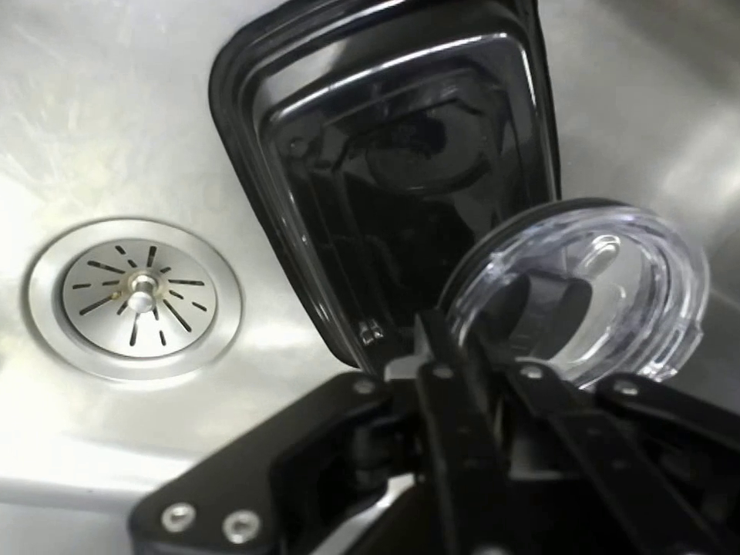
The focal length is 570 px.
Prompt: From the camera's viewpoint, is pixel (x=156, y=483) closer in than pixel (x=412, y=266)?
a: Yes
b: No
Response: b

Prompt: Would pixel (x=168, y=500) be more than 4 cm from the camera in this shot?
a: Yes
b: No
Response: a

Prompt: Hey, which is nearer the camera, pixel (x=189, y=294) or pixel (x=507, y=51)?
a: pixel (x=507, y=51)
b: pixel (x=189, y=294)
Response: a

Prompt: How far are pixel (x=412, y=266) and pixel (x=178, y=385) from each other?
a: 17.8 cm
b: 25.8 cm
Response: a

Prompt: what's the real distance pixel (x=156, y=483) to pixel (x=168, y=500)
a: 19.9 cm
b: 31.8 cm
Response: b

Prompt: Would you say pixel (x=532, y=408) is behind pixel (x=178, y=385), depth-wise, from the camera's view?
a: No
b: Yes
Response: a

